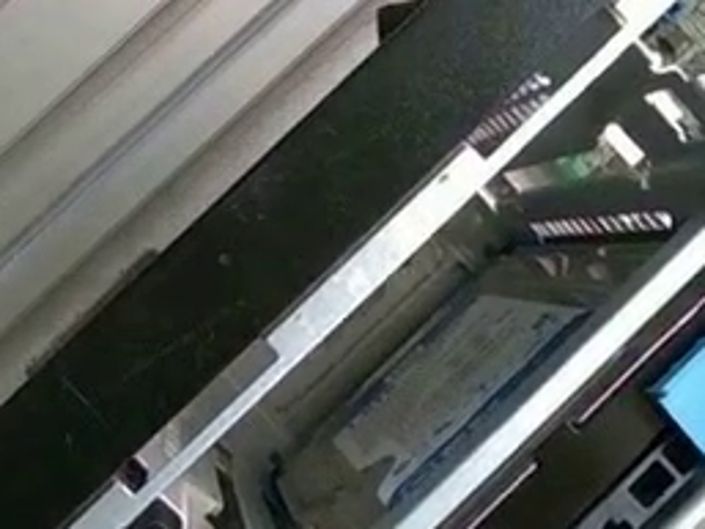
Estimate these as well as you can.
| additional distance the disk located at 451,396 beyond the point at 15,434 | 10 centimetres |
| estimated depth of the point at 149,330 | 16 centimetres |
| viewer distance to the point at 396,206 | 16 centimetres |
